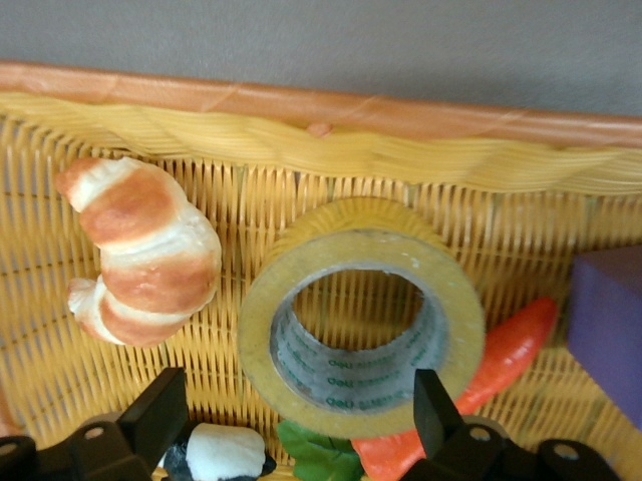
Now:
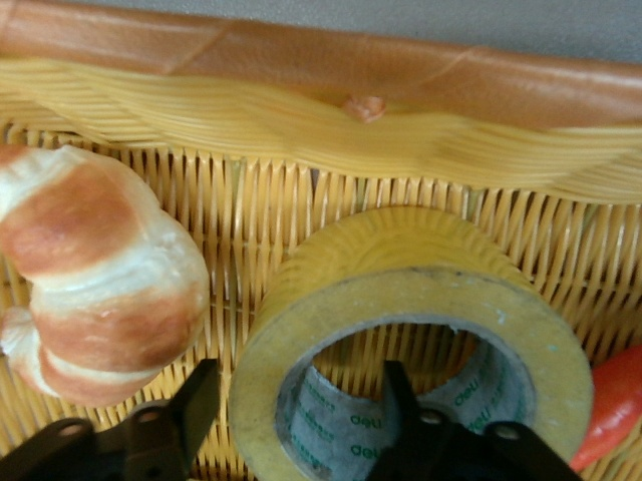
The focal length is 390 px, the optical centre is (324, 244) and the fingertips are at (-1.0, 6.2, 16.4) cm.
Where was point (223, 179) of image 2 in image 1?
[231, 181]
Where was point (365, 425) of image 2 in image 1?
[340, 366]
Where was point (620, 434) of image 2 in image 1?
[524, 362]
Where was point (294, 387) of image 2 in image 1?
[281, 320]
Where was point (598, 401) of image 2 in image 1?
[508, 338]
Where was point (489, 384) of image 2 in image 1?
[427, 326]
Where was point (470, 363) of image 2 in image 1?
[418, 316]
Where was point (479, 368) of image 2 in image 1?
[423, 318]
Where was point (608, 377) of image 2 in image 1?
[517, 321]
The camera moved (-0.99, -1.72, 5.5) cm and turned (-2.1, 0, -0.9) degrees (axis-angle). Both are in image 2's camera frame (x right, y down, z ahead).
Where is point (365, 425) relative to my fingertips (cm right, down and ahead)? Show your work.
In image 1: (340, 366)
Lens distortion: small
With the camera's turn undone = (340, 366) rotated by (2.1, 0, 0.9) degrees = (338, 351)
Disparity in y = 351 - 425 = -74 px
Pixels from centre = 351 - 244 = 107 px
Depth = (focal length * move down - pixels from centre * move ahead) / disparity = (390 * (-1.72) - 107 * 5.5) / (-74) = (-670.8 - 588.5) / (-74) = -1259.3 / (-74) = 17.0 cm
Right of the camera = (x - centre x) * depth / focal length = (365 - 324) * 17.0 / 390 = 1.8 cm
Down from the camera = (y - centre y) * depth / focal length = (425 - 244) * 17.0 / 390 = 7.9 cm
Offset = (right, down, depth) - fingertips = (1.8, 7.9, 17.0) - (-1.0, 6.2, 16.4) = (2.8, 1.7, 0.6) cm
If I closed now, would that point be between the fingertips? no
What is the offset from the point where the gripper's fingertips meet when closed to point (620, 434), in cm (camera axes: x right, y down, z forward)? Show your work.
In image 1: (524, 362)
Lens distortion: small
With the camera's turn undone = (524, 362) rotated by (2.1, 0, 0.9) degrees = (520, 350)
Disparity in x = 520 - 620 = -100 px
Pixels from centre = 520 - 324 = 196 px
Depth = (focal length * move right - pixels from centre * move ahead) / disparity = (390 * (-0.99) - 196 * 5.5) / (-100) = (-386.1 - 1078) / (-100) = -1464.1 / (-100) = 14.6 cm
Right of the camera = (x - centre x) * depth / focal length = (620 - 324) * 14.6 / 390 = 11.1 cm
Down from the camera = (y - centre y) * depth / focal length = (434 - 244) * 14.6 / 390 = 7.1 cm
Offset = (right, down, depth) - fingertips = (11.1, 7.1, 14.6) - (-1.0, 6.2, 16.4) = (12.1, 0.9, -1.8) cm
If I closed now, would that point be between the fingertips? no
